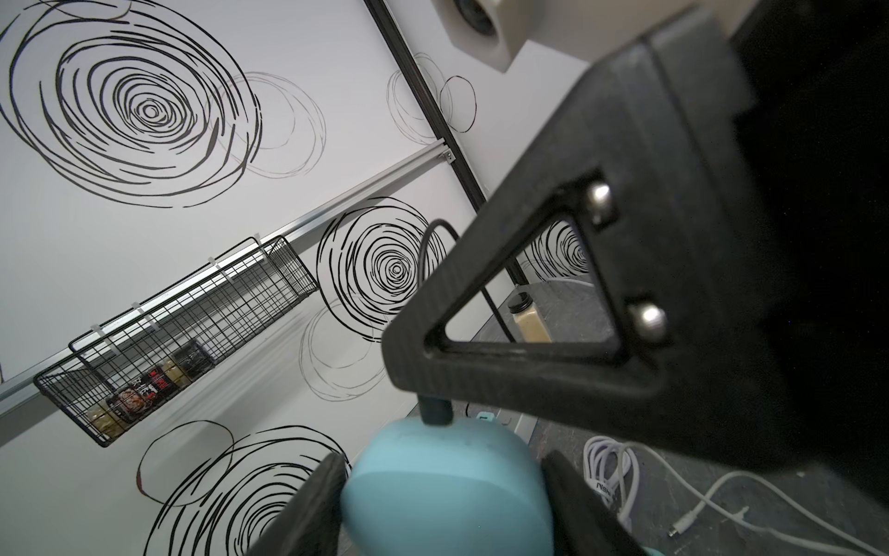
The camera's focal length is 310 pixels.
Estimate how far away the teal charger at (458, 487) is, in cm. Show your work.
Physical size ≈ 5.1 cm
Opposite edges: (344, 487), (544, 487)
Size in the image = 544 - 344 = 200 px
Depth = focal length × physical size / size in the image = 310 × 5.1 / 200 = 7.9 cm
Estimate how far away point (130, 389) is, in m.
0.328
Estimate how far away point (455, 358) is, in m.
0.077
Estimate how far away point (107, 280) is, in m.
0.455
